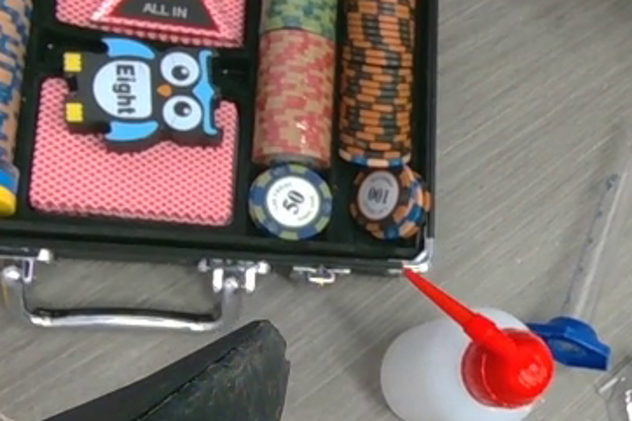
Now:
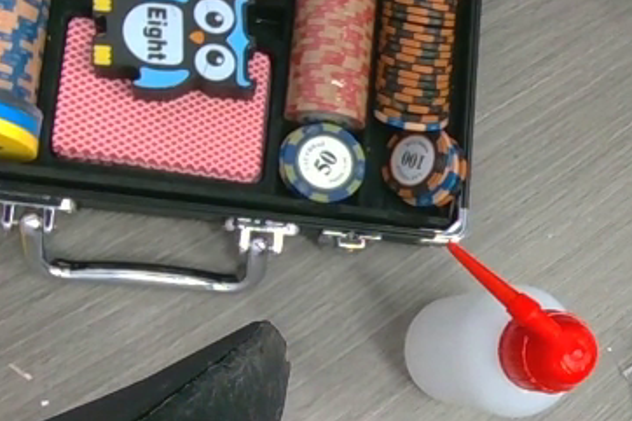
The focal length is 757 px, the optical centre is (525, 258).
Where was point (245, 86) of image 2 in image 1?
[212, 134]
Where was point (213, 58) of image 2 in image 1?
[181, 109]
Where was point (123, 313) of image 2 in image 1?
[104, 357]
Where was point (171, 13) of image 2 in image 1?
[139, 69]
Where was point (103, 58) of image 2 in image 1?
[75, 115]
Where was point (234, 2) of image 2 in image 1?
[199, 55]
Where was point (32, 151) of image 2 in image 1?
[10, 206]
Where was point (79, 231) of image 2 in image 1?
[59, 280]
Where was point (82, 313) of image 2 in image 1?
[65, 359]
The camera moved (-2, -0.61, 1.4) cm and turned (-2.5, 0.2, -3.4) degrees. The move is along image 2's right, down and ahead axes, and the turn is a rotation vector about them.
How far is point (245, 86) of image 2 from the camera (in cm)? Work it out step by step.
In image 1: (212, 134)
Lens distortion: small
Corrected for the turn = (212, 134) rotated by (2.5, -0.2, 3.4) degrees = (215, 81)
Parallax in x = 215 - 245 = -30 px
Pixels from centre = 215 - 525 = -310 px
Depth = (focal length × move right - pixels from centre × move ahead) / parallax = (757 × (-2) - (-310) × 1.4) / (-30) = (-1514 - (-434)) / (-30) = -1080 / (-30) = 36.0 cm
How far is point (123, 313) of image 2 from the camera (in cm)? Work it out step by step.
In image 1: (104, 357)
Lens distortion: small
Corrected for the turn = (104, 357) rotated by (2.5, -0.2, 3.4) degrees = (98, 299)
Parallax in x = 98 - 123 = -25 px
Pixels from centre = 98 - 525 = -427 px
Depth = (focal length × move right - pixels from centre × move ahead) / parallax = (757 × (-2) - (-427) × 1.4) / (-25) = (-1514 - (-597.8)) / (-25) = -916.2 / (-25) = 36.6 cm
